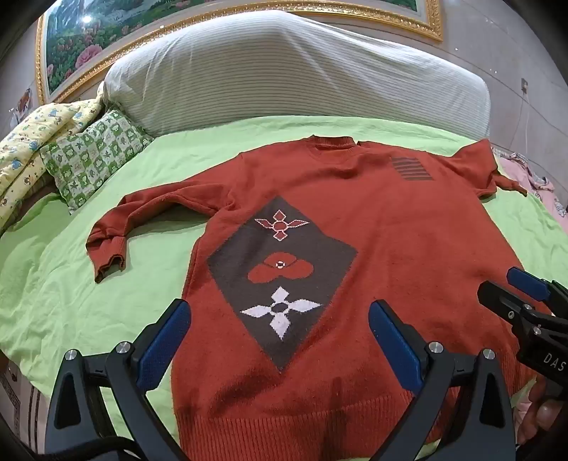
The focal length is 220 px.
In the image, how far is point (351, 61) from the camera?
0.47 metres

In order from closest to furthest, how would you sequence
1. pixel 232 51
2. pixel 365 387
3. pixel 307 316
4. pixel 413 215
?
pixel 365 387 < pixel 307 316 < pixel 413 215 < pixel 232 51

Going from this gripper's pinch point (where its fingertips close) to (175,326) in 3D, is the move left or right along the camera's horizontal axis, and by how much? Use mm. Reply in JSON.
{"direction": "left", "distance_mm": 52}

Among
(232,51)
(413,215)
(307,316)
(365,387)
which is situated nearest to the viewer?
(365,387)

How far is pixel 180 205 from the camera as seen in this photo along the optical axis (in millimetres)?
343

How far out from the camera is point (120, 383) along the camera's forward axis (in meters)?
0.05

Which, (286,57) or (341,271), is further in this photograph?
(286,57)

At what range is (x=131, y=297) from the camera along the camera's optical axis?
226 millimetres

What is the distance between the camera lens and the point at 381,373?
0.477 ft

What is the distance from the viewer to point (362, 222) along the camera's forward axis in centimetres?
29.4

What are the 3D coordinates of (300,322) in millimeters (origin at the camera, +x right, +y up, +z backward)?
(19, -79, -194)

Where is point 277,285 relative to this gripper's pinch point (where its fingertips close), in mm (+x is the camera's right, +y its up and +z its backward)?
(-3, -16, -97)

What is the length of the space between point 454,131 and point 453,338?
82.7 cm

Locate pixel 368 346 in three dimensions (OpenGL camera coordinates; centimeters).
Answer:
(7.8, -9.7, -16.6)

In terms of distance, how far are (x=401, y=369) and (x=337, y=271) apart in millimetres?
170

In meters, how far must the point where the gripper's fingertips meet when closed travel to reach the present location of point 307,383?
0.09

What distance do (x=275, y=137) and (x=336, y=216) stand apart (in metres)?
0.34

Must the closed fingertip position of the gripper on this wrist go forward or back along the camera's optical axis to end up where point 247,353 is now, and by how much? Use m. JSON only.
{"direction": "forward", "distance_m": 0.042}

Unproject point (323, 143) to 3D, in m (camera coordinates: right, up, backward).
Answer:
(0.104, 0.225, -0.487)

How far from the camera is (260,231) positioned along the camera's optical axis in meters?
0.28

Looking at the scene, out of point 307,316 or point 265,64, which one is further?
point 265,64

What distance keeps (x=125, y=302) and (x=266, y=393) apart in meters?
0.20

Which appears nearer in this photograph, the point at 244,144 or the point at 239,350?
the point at 239,350

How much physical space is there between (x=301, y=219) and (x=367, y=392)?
23.2 centimetres

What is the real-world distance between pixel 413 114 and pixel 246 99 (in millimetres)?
549

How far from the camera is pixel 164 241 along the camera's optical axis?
0.30 meters

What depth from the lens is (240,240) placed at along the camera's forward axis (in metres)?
0.27
